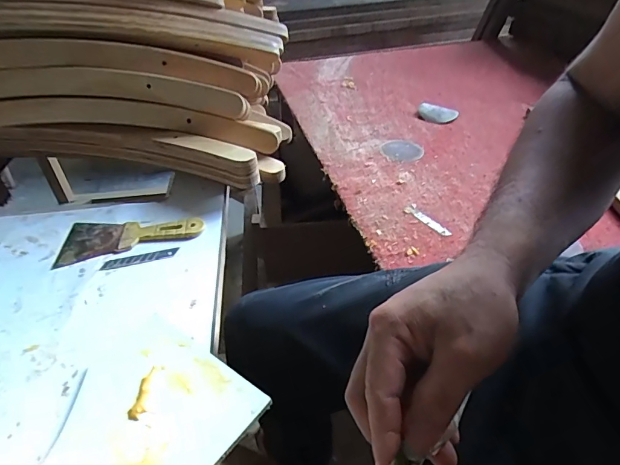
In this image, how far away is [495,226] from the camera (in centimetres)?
27.8

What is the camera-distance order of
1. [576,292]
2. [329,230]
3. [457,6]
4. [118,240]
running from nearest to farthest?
1. [576,292]
2. [118,240]
3. [329,230]
4. [457,6]

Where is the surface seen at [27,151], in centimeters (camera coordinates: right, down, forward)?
(-54.2, -15.5, 81.4)

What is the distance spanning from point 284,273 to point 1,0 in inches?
32.35

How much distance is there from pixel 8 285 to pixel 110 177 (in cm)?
180.9

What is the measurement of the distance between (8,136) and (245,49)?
1.507ft

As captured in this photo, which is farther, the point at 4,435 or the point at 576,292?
the point at 4,435

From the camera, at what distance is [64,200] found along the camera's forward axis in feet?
5.30

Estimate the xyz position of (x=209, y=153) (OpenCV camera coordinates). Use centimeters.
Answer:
(-15.3, -12.0, 64.6)

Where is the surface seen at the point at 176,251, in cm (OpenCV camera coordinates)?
(-18.6, 2.6, 59.1)

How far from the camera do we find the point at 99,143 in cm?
74.2

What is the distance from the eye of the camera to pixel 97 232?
2.070ft

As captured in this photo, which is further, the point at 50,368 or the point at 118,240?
the point at 118,240

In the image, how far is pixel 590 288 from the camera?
1.103 feet

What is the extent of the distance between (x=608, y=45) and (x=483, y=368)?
26.1 centimetres

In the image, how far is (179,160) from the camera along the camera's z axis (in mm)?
689

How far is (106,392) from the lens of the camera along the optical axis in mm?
426

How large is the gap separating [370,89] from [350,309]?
91.7 cm

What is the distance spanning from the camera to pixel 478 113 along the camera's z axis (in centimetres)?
108.7

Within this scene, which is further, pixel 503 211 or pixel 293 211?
pixel 293 211

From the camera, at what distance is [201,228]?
2.038 ft

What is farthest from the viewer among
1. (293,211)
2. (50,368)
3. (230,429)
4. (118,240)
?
(293,211)

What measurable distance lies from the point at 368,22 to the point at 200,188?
1.81 m
